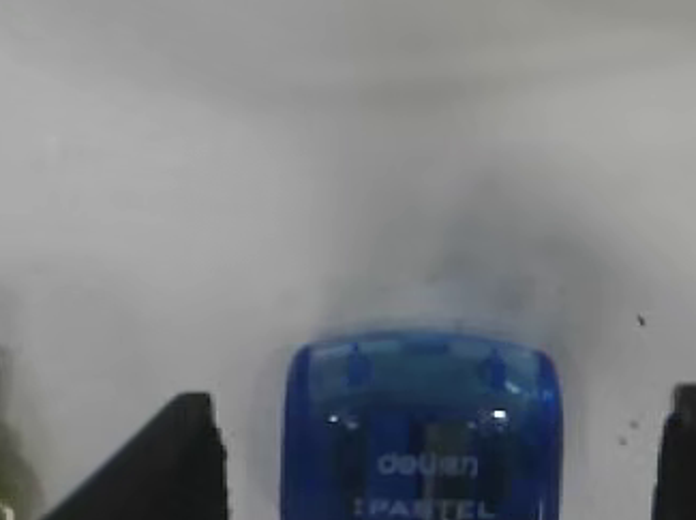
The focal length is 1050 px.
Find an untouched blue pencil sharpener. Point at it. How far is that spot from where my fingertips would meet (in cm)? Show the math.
Where the fingertips would meet: pixel (436, 419), depth ≈ 12.1 cm
Untouched blue pencil sharpener: pixel (420, 493), depth ≈ 13.4 cm
Ahead = object depth - fingertip depth = 13.4 - 12.1 = 1.3 cm
Right of the fingertips ≈ -0.2 cm
Down from the fingertips ≈ 1.2 cm
Total distance = sqrt(ahead^2 + right^2 + down^2) = sqrt(1.3^2 + (-0.2)^2 + 1.2^2) = 1.8 cm
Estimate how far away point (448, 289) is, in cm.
15.1
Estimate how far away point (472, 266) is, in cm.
15.1
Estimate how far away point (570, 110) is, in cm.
15.1
